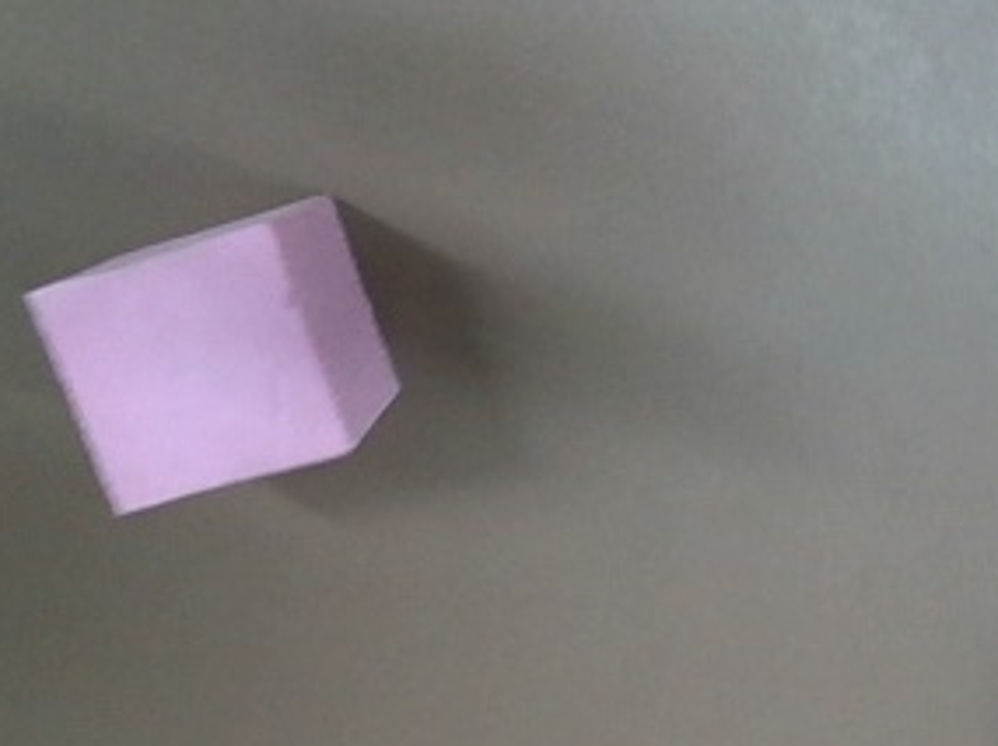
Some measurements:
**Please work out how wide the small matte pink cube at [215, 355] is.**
8.0 cm

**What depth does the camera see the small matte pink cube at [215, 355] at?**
31.9 cm

